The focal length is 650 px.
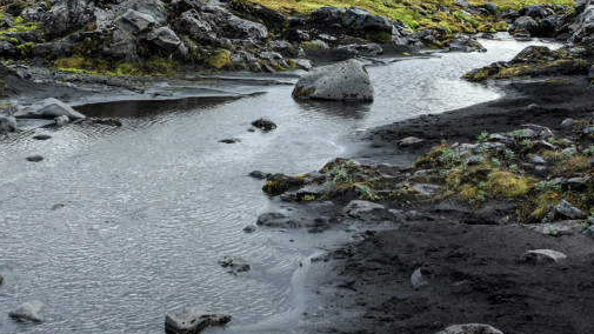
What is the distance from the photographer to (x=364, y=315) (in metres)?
9.05

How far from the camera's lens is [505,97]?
2553cm

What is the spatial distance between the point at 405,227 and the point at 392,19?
140 ft

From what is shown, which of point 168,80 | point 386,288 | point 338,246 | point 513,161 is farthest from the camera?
point 168,80

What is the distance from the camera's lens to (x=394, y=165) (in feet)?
54.4

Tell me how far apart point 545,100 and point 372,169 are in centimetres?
1037

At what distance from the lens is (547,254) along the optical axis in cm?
984

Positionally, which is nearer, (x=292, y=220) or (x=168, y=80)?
(x=292, y=220)

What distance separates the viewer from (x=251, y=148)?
1898 cm

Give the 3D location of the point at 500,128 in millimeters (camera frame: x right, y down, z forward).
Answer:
(5816, -1113, 19201)

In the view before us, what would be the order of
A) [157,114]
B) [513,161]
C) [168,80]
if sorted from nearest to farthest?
1. [513,161]
2. [157,114]
3. [168,80]

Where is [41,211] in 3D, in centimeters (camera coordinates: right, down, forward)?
(-532, 92, 1315)

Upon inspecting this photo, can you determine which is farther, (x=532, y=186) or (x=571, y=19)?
(x=571, y=19)

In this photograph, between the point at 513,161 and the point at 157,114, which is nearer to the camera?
the point at 513,161

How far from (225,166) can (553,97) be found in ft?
42.4

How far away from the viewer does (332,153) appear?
1856cm

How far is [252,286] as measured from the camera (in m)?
10.2

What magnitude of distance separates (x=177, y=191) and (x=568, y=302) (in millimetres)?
8963

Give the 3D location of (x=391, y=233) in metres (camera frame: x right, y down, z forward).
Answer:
(1.68, 1.19, 11.92)

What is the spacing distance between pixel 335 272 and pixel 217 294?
2.00m

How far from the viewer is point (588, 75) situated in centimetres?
2694

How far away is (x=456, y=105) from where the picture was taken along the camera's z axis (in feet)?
83.6

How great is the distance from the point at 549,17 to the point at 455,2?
10.7 m
